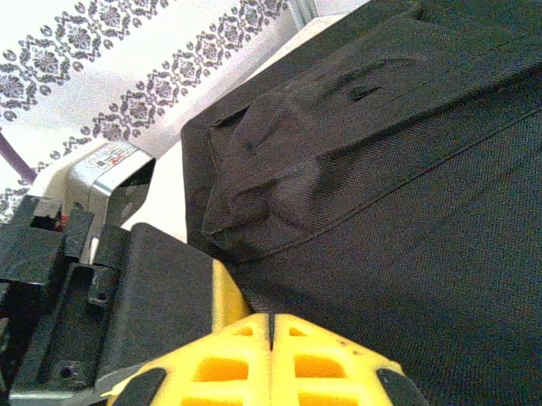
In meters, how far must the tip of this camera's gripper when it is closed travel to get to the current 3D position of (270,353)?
0.024

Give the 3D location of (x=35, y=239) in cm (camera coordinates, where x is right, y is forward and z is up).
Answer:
(-7.3, 10.3, -1.0)

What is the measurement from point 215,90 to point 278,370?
0.662 meters

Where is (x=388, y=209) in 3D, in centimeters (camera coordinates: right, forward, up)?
(5.7, 16.2, -0.1)

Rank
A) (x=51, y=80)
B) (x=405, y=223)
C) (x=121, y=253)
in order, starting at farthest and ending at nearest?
1. (x=51, y=80)
2. (x=405, y=223)
3. (x=121, y=253)

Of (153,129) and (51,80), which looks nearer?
(51,80)

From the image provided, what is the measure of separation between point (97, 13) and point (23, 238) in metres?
0.534

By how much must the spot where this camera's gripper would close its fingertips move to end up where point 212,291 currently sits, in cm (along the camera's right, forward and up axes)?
(-2.4, 3.7, 0.2)

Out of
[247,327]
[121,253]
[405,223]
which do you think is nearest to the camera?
[247,327]

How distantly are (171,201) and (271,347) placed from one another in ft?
1.385

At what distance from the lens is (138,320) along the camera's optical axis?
107 mm

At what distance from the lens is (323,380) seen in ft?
0.198

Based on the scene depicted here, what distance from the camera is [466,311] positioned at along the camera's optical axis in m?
0.125

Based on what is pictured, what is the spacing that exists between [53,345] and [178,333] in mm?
36

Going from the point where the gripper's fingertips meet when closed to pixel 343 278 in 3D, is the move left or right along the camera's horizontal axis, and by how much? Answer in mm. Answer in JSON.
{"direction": "right", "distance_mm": 33}

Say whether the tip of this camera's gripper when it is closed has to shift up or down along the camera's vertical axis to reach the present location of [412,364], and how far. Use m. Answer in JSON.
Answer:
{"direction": "down", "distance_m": 0.025}

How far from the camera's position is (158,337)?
10.7 cm

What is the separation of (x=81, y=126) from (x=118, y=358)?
537 millimetres

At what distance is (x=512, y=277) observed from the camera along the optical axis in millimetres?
123

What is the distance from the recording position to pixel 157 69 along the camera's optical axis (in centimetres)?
58.0

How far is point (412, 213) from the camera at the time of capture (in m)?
0.155

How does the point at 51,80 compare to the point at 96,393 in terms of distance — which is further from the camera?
the point at 51,80

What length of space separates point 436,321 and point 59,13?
59.6 centimetres

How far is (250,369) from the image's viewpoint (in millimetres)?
65

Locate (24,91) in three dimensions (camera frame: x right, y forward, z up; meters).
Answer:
(-0.355, 0.473, 0.165)

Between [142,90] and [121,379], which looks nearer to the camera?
[121,379]

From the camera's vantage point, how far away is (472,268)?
5.15 inches
